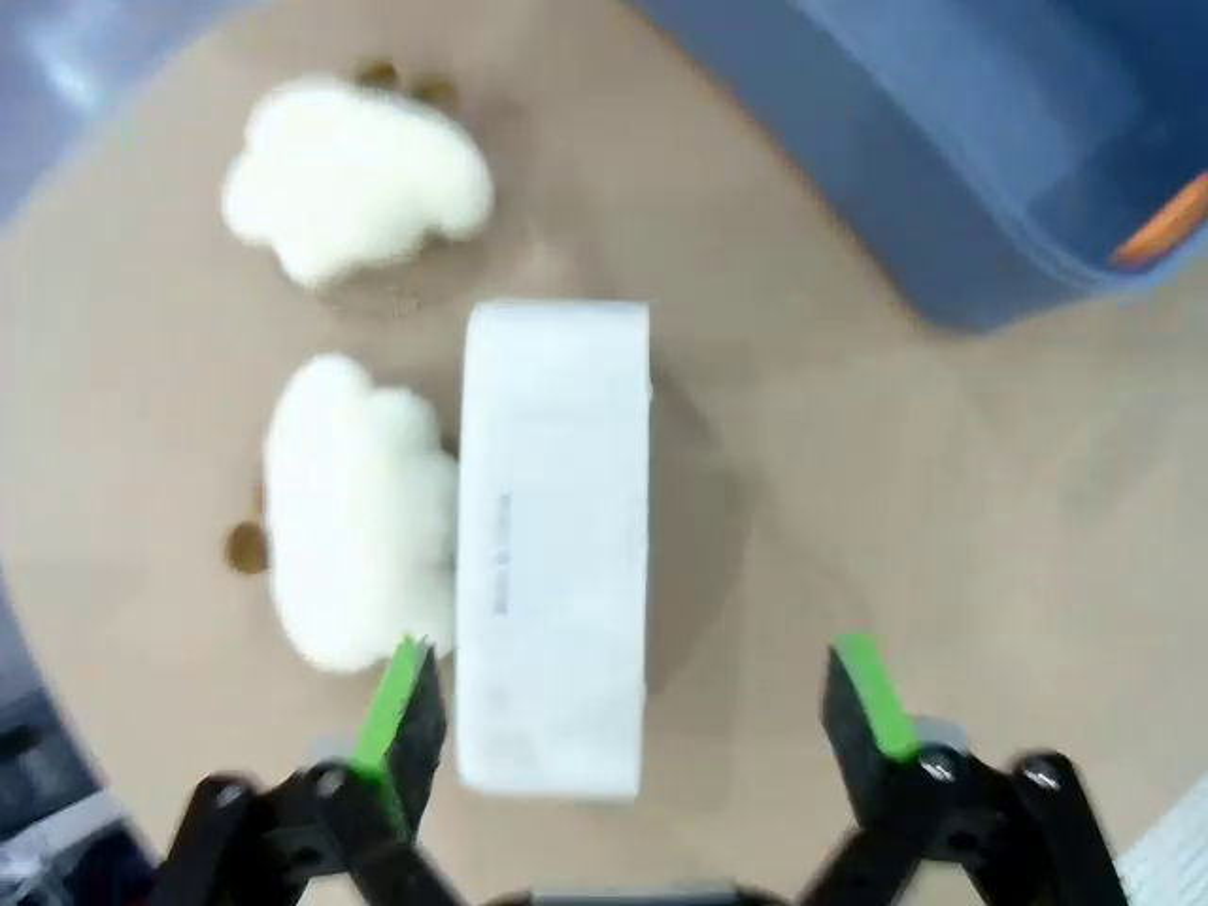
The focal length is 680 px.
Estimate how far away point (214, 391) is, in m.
0.25
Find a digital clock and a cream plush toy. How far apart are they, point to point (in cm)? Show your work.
Digital clock: pixel (555, 548), depth ≈ 16.6 cm
Cream plush toy: pixel (357, 512), depth ≈ 19.8 cm
Difference across the image ≈ 6.3 cm
Depth difference = 19.8 - 16.6 = 3.2 cm
Distance = sqrt(difference across the image^2 + depth difference^2) = sqrt(6.3^2 + 3.2^2) = 7.1 cm
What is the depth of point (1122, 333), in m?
0.23
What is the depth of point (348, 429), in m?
0.20
